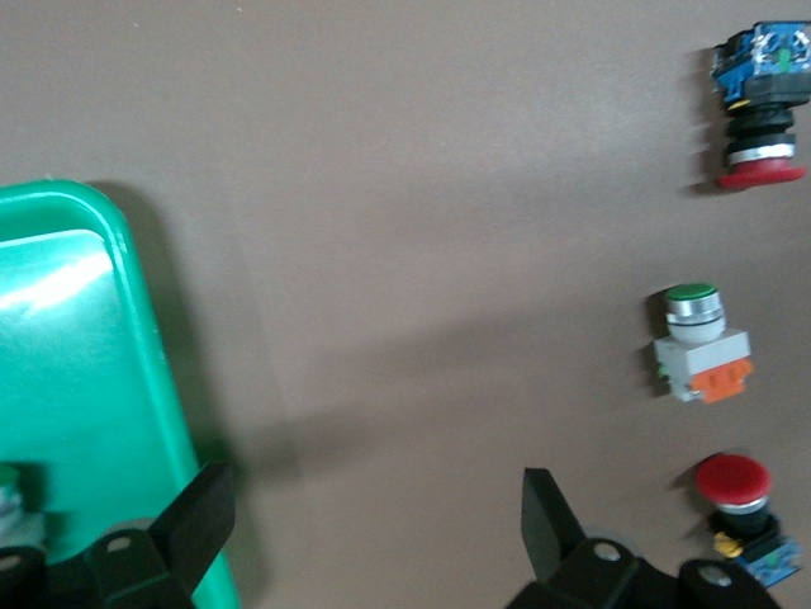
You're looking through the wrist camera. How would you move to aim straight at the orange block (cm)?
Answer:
18.4 to the right, 1.3 up
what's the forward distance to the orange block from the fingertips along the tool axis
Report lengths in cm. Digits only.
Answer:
10.8
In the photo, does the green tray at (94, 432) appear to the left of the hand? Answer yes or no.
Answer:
Yes
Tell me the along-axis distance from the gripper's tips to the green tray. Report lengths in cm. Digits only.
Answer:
9.2
